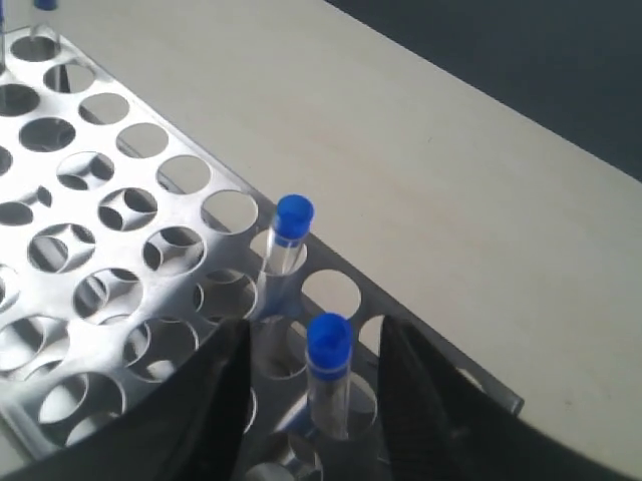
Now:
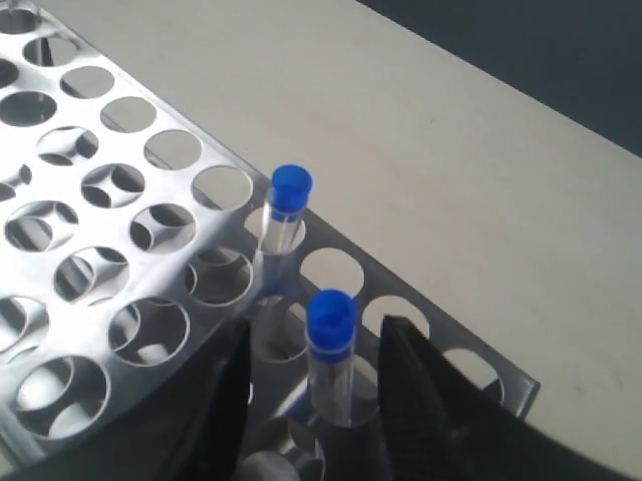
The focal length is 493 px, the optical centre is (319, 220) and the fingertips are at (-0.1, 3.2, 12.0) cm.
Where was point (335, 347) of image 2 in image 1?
[333, 367]
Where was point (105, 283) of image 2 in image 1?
[116, 300]
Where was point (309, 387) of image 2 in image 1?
[308, 402]
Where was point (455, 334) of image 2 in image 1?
[446, 352]
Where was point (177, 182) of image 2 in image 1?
[187, 206]
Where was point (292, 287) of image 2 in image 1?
[293, 305]
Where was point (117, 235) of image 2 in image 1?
[132, 258]
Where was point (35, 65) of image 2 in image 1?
[54, 92]
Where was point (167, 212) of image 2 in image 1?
[177, 234]
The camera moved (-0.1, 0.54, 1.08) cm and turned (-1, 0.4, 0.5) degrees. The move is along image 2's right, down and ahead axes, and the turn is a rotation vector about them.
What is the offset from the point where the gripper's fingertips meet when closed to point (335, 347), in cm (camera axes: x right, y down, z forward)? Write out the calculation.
Match in image 1: (333, 367)
Lens distortion: small, but the point shifts too little to triangulate reliably
Depth ≈ 11.8 cm
Right of the camera = (x - centre x) * depth / focal length = (335 - 319) * 11.8 / 493 = 0.4 cm
Down from the camera = (y - centre y) * depth / focal length = (347 - 220) * 11.8 / 493 = 3.0 cm
Offset = (right, down, depth) - fingertips = (0.4, 3.0, 11.8) - (-0.1, 3.2, 12.0) = (0.5, -0.2, -0.2) cm
Between the fingers? yes
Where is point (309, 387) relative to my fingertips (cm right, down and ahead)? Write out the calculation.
Match in image 1: (308, 402)
Lens distortion: small
Corrected for the turn = (308, 402) rotated by (1, -0.4, -0.5) degrees = (306, 392)
Parallax in y = 392 - 387 = 5 px, too small to triangulate
Depth ≈ 13.7 cm
Right of the camera = (x - centre x) * depth / focal length = (309 - 319) * 13.7 / 493 = -0.3 cm
Down from the camera = (y - centre y) * depth / focal length = (387 - 220) * 13.7 / 493 = 4.6 cm
Offset = (right, down, depth) - fingertips = (-0.3, 4.6, 13.7) - (-0.1, 3.2, 12.0) = (-0.2, 1.4, 1.7) cm
Between the fingers? no
